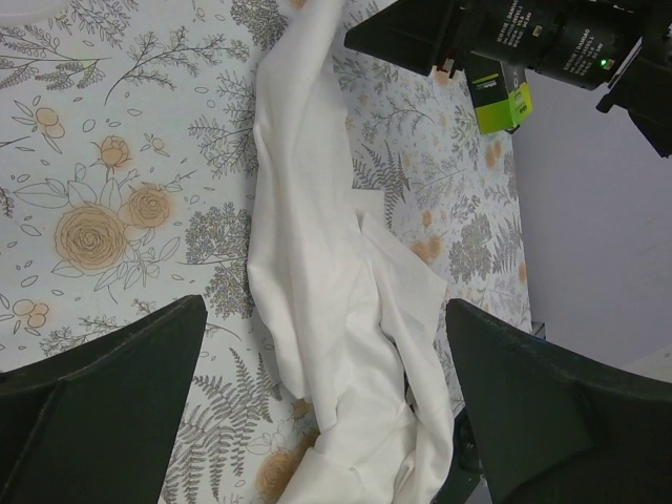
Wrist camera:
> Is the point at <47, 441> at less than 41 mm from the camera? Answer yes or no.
No
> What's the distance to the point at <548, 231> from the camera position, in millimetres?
779 mm
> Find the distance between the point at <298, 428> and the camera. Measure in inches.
14.2 in
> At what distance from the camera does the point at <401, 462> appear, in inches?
15.8 in
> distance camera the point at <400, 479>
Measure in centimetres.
40.2 cm
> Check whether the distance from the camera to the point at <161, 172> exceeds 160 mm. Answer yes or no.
Yes
